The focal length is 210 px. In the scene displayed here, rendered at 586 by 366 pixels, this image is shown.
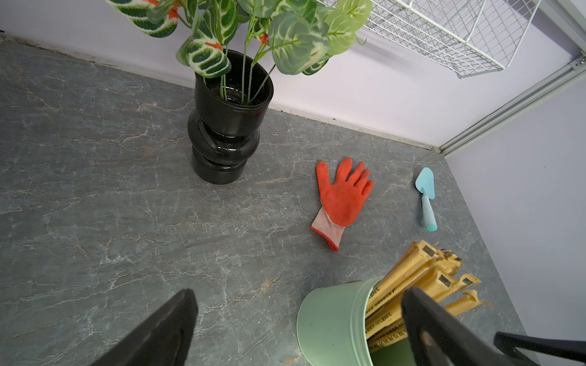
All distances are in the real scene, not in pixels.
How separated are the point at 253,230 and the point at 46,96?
1.204 ft

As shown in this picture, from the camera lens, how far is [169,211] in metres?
0.327

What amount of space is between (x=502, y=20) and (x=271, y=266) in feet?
2.068

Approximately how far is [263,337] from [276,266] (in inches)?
3.61

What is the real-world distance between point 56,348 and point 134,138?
26.2 cm

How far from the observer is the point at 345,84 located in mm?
522

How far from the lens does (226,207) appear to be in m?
0.365

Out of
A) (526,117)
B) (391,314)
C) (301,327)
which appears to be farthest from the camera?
(526,117)

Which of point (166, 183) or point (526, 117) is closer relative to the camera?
point (166, 183)

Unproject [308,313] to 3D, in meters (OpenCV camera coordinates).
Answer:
(0.022, 0.177, 0.313)

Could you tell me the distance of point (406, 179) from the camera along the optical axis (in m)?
0.610

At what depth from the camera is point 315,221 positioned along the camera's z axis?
41.4cm

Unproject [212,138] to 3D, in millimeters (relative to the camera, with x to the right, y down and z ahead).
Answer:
(-111, -58, 297)

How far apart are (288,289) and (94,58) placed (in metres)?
0.512

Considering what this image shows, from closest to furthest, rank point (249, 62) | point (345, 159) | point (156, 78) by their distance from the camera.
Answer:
point (249, 62)
point (156, 78)
point (345, 159)

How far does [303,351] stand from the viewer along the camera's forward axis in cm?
31.4

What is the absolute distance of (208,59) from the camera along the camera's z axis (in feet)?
0.602

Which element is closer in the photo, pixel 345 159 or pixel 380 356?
pixel 380 356

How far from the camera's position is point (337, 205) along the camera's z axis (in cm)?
45.0

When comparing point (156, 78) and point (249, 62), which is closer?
point (249, 62)

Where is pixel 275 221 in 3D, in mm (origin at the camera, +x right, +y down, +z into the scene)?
(-31, 66, 390)

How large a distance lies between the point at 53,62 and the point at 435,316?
1.856 feet

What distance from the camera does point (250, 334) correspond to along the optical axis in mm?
303
